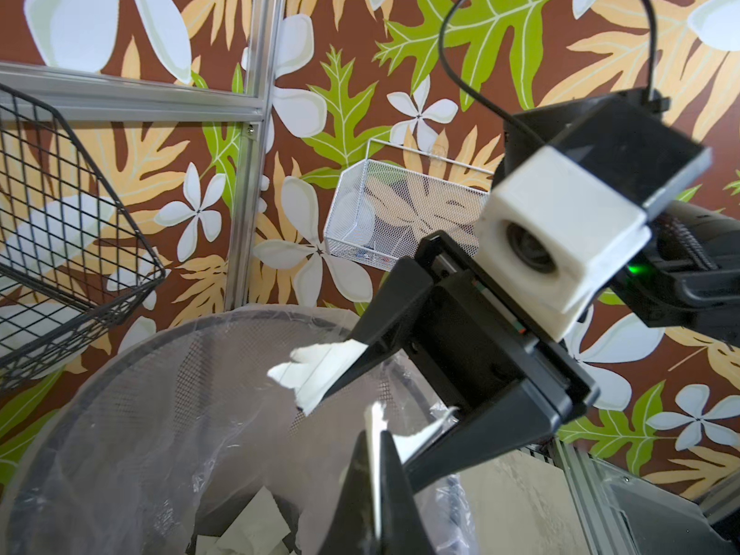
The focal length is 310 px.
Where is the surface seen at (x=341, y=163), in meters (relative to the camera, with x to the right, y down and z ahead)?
(-0.048, -0.181, 0.527)

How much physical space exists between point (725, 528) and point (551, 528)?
0.38 metres

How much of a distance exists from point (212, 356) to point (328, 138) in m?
0.38

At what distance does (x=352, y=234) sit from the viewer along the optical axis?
0.55 metres

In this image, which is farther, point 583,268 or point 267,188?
point 267,188

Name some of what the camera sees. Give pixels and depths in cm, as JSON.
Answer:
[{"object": "small scrap", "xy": [316, 370], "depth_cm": 12.7}]

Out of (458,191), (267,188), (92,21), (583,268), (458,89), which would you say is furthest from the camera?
(267,188)

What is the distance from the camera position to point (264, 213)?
0.60 m

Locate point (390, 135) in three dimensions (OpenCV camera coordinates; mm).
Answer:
(32, -210, 487)

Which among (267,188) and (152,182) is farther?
(267,188)

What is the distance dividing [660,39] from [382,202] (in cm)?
39.4

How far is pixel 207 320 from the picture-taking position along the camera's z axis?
0.815 ft

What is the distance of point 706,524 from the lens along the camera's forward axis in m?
0.59

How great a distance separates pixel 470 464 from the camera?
0.12m

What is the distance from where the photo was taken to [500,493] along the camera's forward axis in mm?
512

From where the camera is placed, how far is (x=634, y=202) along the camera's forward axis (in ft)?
0.24

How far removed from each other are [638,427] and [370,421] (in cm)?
73.9

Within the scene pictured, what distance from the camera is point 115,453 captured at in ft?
0.67
